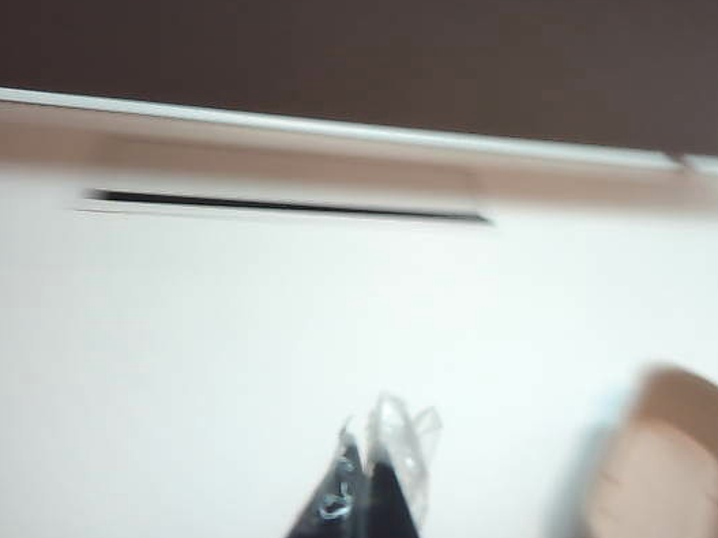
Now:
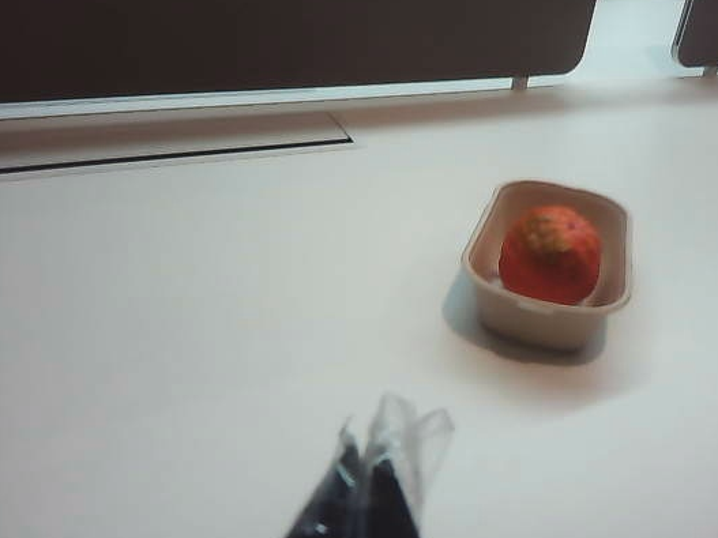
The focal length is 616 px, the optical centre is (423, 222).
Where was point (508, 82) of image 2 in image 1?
[668, 159]
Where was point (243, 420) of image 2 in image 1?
out of view
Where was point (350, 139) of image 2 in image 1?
[484, 217]
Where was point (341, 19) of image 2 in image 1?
[512, 78]
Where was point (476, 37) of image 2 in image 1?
[650, 115]
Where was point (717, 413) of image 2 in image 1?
out of view
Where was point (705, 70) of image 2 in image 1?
out of view
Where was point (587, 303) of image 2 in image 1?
out of view
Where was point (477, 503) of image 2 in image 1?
out of view
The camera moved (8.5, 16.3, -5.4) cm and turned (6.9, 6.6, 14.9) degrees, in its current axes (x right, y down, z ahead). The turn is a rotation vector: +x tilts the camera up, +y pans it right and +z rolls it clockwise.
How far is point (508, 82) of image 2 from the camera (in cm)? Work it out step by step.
In image 1: (668, 159)
Lens distortion: small
With the camera's turn undone = (668, 159) rotated by (-6.9, -6.6, -14.9) degrees = (574, 185)
Shift in y = 185 − 82 = 103 px
Pixels from centre = 185 − 222 = -37 px
Depth = (focal length × move down − pixels from centre × move ahead) ÷ shift = (616 × 16.3 − (-37) × (-5.4)) ÷ 103 = (10040.8 − 199.8) ÷ 103 = 9841 ÷ 103 = 95.5 cm
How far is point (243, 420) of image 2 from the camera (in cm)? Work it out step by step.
In image 1: out of view, so can't triangulate
Estimated depth ≈ 35.0 cm
